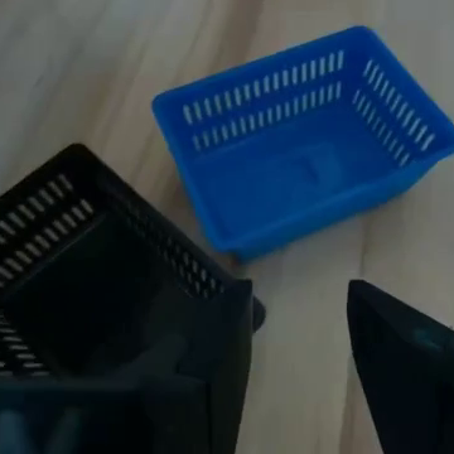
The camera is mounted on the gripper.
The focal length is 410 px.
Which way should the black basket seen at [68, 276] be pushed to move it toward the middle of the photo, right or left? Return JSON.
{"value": "right"}
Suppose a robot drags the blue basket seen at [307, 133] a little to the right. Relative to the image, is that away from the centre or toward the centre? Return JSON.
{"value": "away from the centre"}
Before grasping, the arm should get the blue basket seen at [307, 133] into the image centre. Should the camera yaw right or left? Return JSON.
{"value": "right"}
